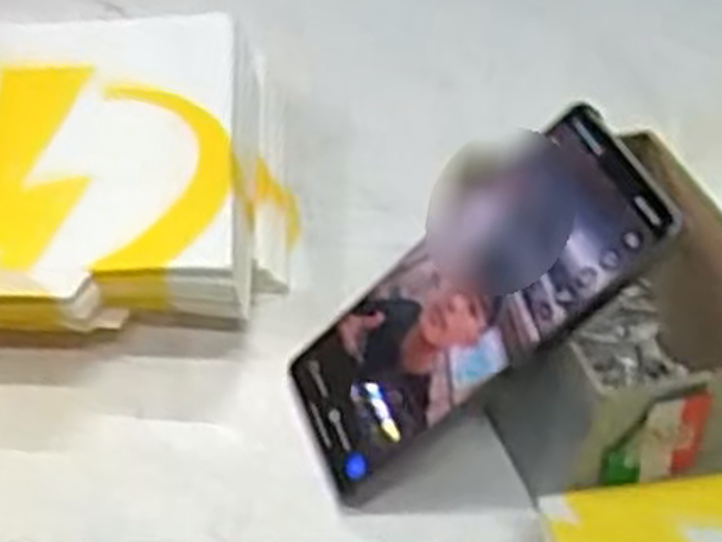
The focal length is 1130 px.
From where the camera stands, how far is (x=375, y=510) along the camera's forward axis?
44.6cm

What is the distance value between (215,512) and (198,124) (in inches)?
7.25

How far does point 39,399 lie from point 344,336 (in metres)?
0.13

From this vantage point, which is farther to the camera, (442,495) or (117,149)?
(117,149)

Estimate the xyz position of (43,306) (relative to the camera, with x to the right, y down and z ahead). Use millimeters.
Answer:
(-131, 14, 449)

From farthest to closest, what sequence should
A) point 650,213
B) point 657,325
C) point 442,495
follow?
point 657,325
point 442,495
point 650,213

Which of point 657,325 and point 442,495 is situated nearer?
point 442,495

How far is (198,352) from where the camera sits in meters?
0.50

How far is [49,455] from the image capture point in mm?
446

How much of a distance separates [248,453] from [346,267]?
132 millimetres

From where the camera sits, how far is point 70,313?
1.486 ft

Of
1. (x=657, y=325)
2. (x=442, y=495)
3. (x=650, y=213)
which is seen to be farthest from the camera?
(x=657, y=325)

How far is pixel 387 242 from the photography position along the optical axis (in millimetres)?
568

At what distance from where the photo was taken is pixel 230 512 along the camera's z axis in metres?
0.43

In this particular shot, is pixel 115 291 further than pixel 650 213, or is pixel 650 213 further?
pixel 115 291

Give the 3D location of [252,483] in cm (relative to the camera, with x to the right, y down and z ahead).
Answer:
(-4.4, 8.5, 44.4)

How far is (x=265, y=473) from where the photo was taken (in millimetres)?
449

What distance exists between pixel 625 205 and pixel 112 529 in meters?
0.22

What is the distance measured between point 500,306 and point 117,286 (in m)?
0.16

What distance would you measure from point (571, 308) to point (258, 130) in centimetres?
24.2

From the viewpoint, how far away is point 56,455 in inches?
17.55

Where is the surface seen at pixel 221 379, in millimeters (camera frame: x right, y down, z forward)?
(-62, 47, 487)

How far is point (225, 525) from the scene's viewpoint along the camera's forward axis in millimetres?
427
